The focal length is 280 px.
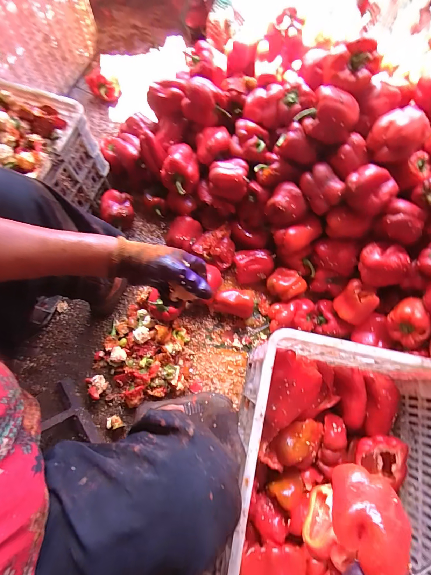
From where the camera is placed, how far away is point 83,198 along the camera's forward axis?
2.482 ft

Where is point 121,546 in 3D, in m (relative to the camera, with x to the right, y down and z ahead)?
(-0.090, 0.246, 0.264)

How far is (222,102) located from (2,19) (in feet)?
2.10

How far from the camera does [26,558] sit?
24.7cm

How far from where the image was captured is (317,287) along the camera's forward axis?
76.3 centimetres

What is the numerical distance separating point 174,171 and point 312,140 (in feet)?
1.13

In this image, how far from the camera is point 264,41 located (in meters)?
0.68

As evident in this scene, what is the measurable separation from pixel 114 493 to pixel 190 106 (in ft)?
2.66

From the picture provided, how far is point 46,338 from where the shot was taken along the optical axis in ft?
2.51

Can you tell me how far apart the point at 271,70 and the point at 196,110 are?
0.708ft

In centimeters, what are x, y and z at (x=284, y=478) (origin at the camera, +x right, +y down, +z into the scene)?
(14.9, 41.2, 60.0)

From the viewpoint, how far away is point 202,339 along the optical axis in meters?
0.78

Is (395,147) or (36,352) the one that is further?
(36,352)

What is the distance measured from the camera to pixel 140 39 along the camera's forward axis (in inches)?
41.12

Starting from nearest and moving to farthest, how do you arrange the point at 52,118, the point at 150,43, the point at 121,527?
the point at 121,527
the point at 52,118
the point at 150,43

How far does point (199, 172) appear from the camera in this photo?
0.78 meters

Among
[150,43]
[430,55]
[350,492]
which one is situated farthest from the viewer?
[150,43]

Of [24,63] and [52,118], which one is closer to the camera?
[52,118]

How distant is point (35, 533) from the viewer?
0.26 metres

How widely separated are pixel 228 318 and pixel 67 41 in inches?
41.16

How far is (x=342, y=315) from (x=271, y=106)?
543mm

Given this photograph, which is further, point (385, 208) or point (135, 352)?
point (135, 352)

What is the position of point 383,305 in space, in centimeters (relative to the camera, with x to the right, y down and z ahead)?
(42.2, 4.4, 69.6)
